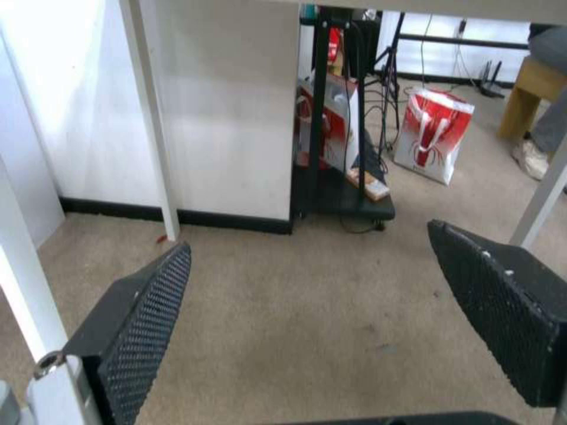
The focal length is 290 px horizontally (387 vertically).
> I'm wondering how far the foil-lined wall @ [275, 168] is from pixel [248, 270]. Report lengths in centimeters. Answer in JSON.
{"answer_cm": null}
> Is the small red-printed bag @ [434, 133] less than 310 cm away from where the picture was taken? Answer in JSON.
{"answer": true}
